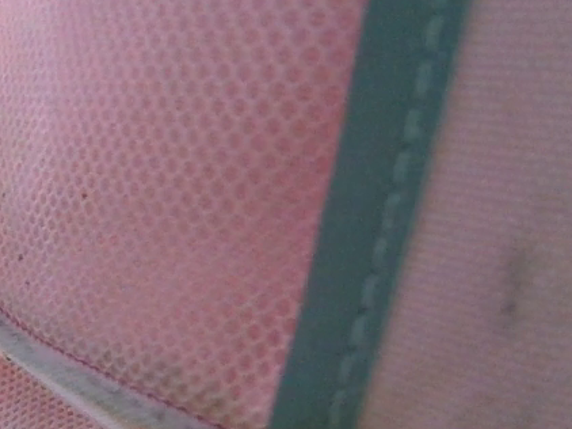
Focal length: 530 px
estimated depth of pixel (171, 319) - 3 in
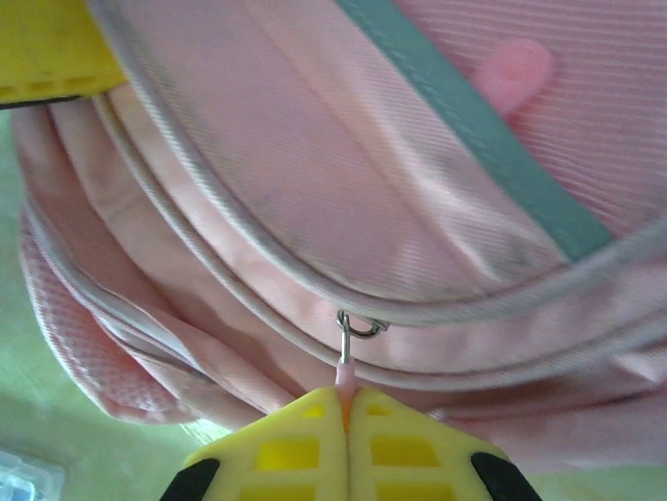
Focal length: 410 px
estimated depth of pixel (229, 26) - 4 in
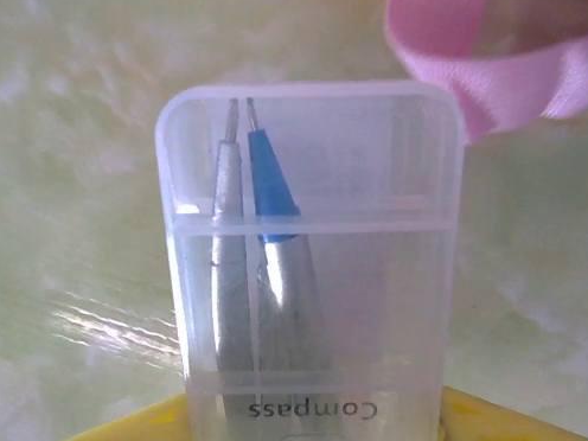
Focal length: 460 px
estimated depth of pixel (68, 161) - 6 in
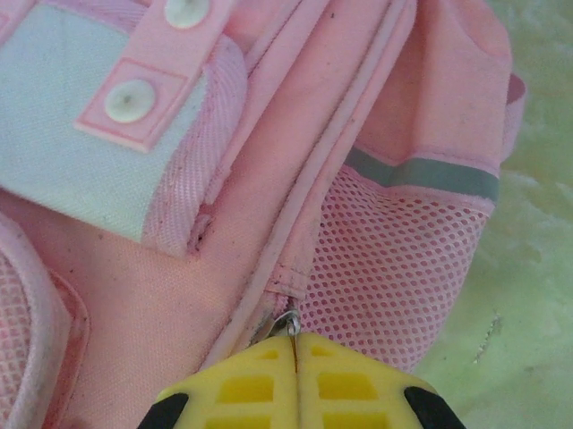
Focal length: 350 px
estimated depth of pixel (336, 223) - 5 in
